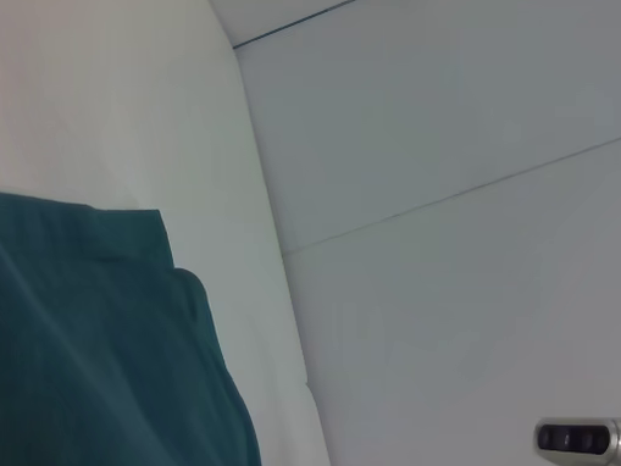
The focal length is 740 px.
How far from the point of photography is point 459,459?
0.816m

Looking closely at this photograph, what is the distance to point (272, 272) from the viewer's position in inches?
35.36

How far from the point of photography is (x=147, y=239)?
49.7 cm

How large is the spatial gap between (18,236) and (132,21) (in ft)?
1.207

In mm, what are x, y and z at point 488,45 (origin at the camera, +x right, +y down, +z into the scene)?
(243, -257, 1046)

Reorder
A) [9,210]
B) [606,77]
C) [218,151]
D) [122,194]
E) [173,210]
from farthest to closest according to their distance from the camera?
[606,77] > [218,151] > [173,210] > [122,194] > [9,210]

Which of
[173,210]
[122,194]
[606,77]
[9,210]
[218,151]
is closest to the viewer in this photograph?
[9,210]

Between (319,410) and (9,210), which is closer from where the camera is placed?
(9,210)

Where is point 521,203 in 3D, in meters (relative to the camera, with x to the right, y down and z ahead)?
(0.258, -0.036, 0.932)

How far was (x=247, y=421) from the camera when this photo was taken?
518 mm

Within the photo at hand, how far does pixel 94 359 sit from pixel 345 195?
67.3 centimetres

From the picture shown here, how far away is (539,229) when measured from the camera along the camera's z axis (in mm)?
910

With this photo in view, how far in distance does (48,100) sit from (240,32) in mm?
771

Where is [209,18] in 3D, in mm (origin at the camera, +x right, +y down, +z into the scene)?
(-141, -298, 1040)

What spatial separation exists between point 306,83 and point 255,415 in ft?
2.042

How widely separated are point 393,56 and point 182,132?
485 mm

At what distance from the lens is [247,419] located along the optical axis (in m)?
0.520

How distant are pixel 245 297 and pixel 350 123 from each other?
41.5 centimetres

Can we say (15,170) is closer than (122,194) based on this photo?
Yes

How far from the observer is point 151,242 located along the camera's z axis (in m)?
0.503

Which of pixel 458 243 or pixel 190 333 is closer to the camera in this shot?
pixel 190 333

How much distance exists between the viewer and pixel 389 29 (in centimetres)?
111.0

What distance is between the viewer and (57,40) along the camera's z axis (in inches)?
18.46
